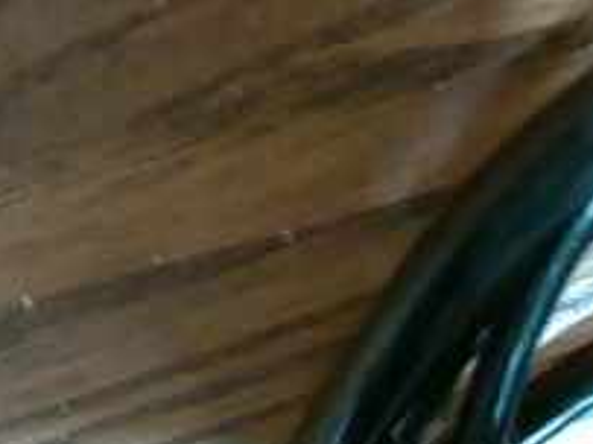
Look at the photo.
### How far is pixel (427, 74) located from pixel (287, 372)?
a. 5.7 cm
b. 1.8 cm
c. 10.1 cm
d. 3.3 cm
d

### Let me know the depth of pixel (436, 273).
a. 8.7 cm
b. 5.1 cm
a

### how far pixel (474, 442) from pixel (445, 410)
0.4 cm

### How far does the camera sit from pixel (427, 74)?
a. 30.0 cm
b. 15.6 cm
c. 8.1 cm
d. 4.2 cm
c

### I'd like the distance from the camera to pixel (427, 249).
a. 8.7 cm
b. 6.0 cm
a

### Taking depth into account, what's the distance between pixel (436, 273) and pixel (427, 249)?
0.2 cm

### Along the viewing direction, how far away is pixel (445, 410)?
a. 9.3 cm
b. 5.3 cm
a

